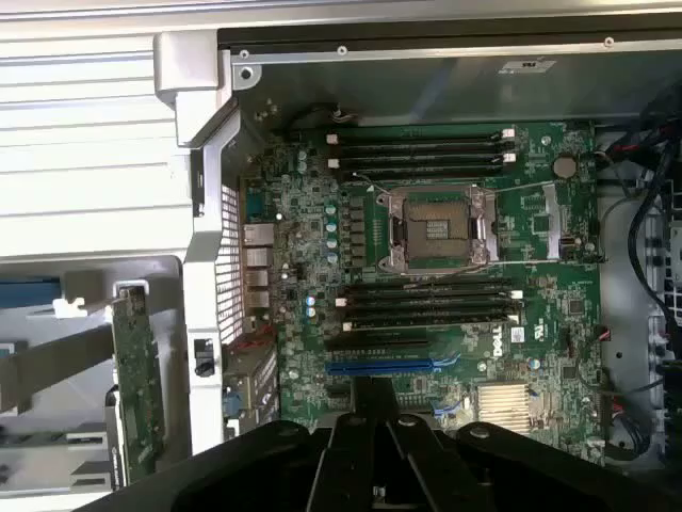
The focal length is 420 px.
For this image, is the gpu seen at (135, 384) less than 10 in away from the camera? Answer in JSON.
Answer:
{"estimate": false}
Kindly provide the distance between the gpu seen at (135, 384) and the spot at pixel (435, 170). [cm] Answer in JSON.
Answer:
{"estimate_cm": 29.9}
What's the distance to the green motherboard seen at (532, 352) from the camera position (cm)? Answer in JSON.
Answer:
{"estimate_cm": 36.4}
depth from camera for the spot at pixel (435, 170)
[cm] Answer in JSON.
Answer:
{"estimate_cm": 36.1}
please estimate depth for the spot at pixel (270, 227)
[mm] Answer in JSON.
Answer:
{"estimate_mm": 334}
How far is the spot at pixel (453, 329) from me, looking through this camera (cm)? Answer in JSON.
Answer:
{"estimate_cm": 36.4}
